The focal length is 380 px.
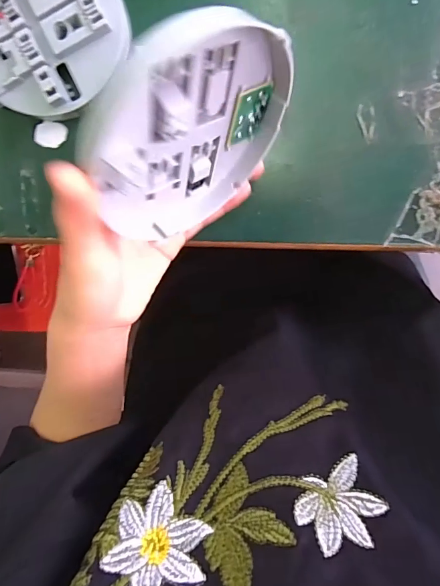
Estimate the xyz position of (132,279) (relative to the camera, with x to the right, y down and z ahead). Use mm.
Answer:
(-53, -9, 229)

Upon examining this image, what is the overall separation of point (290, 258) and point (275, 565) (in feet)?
0.851

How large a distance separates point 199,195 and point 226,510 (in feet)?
0.520

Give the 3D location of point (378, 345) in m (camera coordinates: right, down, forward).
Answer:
(0.115, 0.037, 0.286)

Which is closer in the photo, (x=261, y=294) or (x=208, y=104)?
(x=208, y=104)

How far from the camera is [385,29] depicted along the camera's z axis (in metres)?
0.231

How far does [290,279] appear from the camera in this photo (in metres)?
0.379

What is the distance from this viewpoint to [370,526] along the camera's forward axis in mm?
179

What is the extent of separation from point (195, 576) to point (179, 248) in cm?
16.6

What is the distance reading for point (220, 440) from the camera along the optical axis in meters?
0.218

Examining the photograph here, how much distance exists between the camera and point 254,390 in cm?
24.6

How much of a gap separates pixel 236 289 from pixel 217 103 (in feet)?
0.774

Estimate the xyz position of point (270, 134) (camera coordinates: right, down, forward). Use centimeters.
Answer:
(2.7, -8.5, 19.7)

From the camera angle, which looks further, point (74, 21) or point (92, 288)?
point (74, 21)

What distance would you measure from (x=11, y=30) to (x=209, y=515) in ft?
0.957

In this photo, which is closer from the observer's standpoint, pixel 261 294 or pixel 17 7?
pixel 17 7

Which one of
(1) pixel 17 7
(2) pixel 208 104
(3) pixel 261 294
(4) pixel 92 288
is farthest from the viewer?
(3) pixel 261 294

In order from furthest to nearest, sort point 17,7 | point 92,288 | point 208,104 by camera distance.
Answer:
point 17,7, point 92,288, point 208,104

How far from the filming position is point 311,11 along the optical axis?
23.4 centimetres

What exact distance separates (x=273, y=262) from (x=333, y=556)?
252 mm

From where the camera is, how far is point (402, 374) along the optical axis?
253mm

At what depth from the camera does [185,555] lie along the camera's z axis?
7.08 inches

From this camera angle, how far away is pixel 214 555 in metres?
0.178
